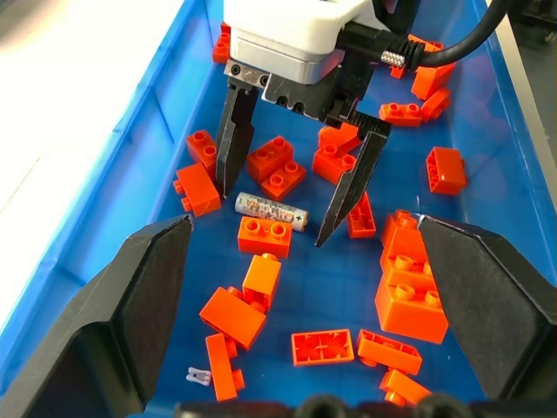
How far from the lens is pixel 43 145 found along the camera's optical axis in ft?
0.825

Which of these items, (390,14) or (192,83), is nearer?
(390,14)

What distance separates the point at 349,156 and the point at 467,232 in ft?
0.492

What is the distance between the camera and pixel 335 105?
16.7 cm

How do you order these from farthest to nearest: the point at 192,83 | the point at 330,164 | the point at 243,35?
the point at 192,83
the point at 330,164
the point at 243,35

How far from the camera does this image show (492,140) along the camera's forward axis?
0.672 feet

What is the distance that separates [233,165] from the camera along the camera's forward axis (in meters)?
0.213

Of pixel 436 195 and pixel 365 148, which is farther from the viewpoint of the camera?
pixel 436 195

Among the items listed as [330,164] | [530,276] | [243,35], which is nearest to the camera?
[530,276]

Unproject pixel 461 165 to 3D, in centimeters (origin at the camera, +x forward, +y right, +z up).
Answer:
(22.7, 12.2, 2.9)

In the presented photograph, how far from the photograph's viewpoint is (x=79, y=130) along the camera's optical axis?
25.9 centimetres

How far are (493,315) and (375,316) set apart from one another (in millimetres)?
125

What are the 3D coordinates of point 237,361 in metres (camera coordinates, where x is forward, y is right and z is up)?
(0.171, -0.021, -0.076)

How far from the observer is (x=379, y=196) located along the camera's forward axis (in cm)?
22.7

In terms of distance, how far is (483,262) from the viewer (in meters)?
0.070

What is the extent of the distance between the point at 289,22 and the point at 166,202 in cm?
14.1

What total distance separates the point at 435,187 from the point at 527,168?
58 mm

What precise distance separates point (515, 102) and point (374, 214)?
4.12 inches

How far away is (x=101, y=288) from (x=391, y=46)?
0.119 meters

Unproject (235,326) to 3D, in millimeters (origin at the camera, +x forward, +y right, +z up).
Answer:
(167, -21, -57)

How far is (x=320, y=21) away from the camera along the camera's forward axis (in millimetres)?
112

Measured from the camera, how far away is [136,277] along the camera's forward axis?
65mm

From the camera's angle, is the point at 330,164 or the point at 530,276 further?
the point at 330,164
